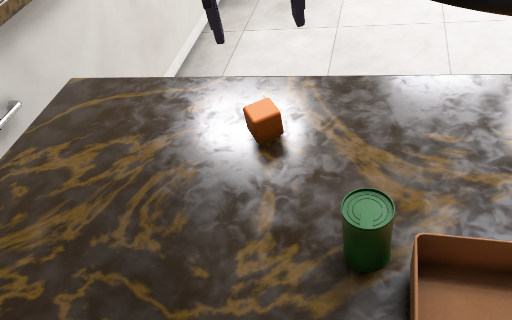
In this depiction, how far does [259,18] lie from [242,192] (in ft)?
7.866

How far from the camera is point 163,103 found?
32.57 inches

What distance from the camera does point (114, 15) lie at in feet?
6.238

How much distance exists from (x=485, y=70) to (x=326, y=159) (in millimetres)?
1770

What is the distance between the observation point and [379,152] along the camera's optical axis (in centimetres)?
63.8

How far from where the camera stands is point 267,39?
8.541 feet

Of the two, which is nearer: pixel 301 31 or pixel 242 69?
pixel 242 69

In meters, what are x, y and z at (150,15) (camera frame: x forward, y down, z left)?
(2.190, -0.750, 0.548)

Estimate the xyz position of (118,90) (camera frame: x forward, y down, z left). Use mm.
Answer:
(889, -147, 290)

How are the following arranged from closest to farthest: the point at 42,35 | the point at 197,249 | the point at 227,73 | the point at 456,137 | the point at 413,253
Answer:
the point at 413,253 < the point at 197,249 < the point at 456,137 < the point at 42,35 < the point at 227,73

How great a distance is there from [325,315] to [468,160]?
0.308 m

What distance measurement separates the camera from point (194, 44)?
8.922 ft

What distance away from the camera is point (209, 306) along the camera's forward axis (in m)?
0.511

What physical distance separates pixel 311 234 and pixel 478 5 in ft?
1.368

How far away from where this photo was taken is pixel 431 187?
1.893 ft

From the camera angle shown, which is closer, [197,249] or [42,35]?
[197,249]

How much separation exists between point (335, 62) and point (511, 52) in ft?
2.832

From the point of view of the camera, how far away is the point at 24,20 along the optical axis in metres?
1.432

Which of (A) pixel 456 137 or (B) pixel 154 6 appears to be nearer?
(A) pixel 456 137

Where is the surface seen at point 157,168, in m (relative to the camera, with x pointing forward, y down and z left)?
(0.699, 0.014, 0.163)

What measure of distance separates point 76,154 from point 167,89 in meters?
0.219

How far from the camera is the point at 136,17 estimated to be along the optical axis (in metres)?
2.069

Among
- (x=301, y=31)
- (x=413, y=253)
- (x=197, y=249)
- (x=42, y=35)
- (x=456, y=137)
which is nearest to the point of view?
(x=413, y=253)
